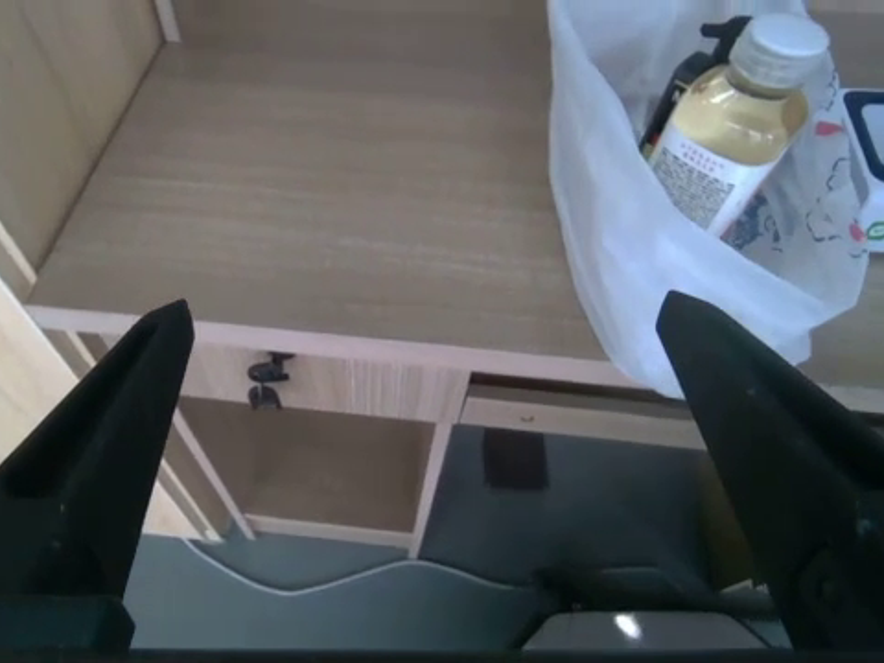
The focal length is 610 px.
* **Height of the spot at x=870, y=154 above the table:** 6 cm
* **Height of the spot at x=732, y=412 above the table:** 25 cm
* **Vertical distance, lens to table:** 34 cm
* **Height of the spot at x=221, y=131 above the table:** 0 cm
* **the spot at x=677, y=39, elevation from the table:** 6 cm
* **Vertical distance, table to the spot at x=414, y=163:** 0 cm
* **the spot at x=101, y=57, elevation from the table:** 5 cm
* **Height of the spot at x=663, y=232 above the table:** 11 cm
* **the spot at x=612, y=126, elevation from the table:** 11 cm
